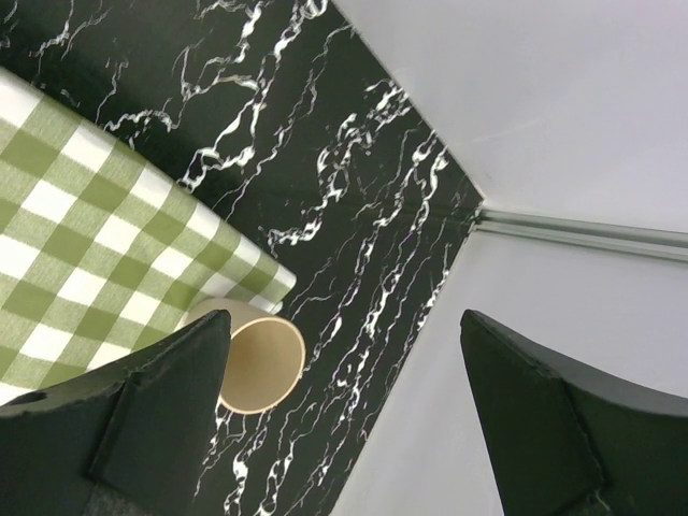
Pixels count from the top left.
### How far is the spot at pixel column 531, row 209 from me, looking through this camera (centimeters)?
Roughly 62 cm

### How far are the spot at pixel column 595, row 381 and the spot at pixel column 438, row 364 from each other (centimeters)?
Roughly 56 cm

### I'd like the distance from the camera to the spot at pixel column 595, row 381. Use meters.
Roughly 0.08 m

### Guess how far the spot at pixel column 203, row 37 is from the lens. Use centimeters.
Roughly 35 cm

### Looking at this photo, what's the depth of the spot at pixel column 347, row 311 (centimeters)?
Roughly 52 cm

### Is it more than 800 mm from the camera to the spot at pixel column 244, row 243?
No

